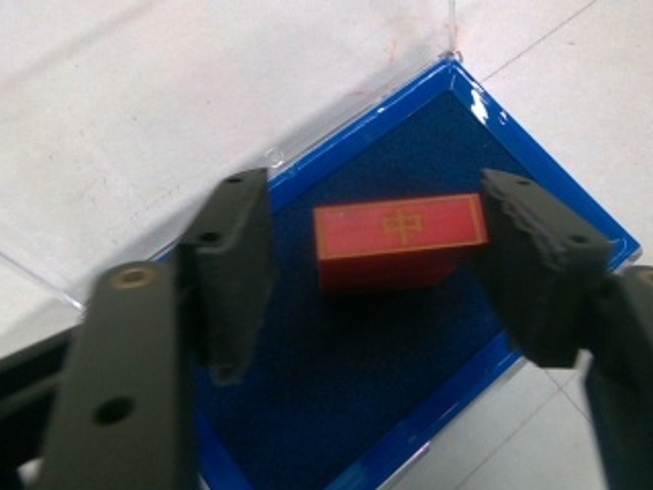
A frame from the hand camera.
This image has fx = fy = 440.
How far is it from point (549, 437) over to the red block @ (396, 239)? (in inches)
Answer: approx. 3.4 inches
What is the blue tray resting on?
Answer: The blue tray is resting on a pale, tiled-looking surface.
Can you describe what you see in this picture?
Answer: Two dark gripper fingers are on either side of a red block marked with a gold character, above a blue tray with a dark blue inside, with clear plastic beside it on a pale surface.
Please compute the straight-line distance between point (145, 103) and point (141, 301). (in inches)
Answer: approx. 4.3 inches
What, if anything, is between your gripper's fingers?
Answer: A red block with a gold character on it is between my fingers.
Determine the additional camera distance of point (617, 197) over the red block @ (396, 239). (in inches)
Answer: approx. 2.4 inches
